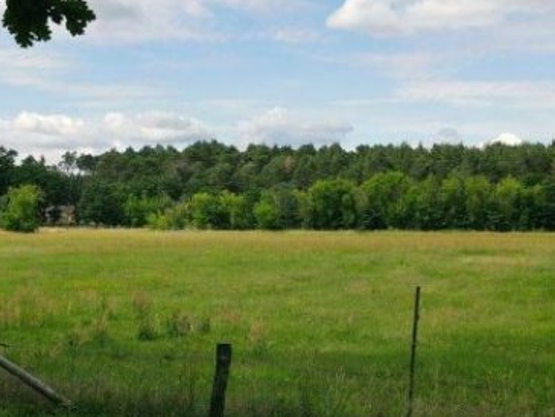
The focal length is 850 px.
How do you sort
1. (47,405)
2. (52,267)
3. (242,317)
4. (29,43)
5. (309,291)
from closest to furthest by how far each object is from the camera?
1. (29,43)
2. (47,405)
3. (242,317)
4. (309,291)
5. (52,267)

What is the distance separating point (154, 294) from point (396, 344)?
14.0 metres

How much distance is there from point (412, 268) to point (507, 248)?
24.1 m

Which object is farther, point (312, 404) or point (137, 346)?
point (137, 346)

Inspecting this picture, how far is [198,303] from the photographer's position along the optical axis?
30.1m

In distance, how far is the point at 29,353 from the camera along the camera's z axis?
16660 millimetres

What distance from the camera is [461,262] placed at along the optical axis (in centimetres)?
5372

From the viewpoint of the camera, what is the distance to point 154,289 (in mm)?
34989

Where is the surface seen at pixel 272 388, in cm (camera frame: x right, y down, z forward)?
(-8, 288, 1357)

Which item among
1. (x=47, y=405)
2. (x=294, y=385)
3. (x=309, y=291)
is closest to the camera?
(x=47, y=405)

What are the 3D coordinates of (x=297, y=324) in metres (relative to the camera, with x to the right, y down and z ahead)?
(0.55, 3.37, 24.71)

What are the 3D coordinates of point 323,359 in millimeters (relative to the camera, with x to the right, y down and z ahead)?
(960, 3257, 18405)

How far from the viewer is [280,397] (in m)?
11.4

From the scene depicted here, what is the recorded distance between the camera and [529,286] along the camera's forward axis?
38.0 metres

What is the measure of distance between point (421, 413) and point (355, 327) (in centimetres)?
1380

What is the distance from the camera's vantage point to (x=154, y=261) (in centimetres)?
5288

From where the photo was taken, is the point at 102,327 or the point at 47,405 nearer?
the point at 47,405

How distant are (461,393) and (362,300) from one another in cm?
1724

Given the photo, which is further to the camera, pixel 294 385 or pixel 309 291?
pixel 309 291

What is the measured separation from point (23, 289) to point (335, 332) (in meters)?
15.6

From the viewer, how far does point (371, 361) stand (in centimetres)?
1831

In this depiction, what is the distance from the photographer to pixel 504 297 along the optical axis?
111 ft

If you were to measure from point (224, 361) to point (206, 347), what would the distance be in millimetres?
10692
